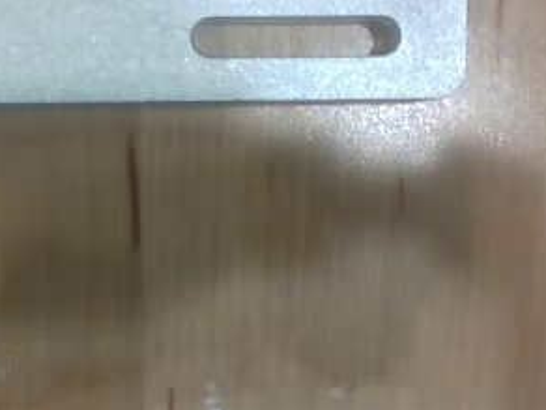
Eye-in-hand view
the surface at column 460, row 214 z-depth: 17 cm
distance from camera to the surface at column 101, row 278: 17 cm
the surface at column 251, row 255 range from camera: 17 cm
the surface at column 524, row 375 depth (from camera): 17 cm
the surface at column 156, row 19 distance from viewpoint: 16 cm
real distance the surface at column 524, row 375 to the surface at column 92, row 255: 7 cm
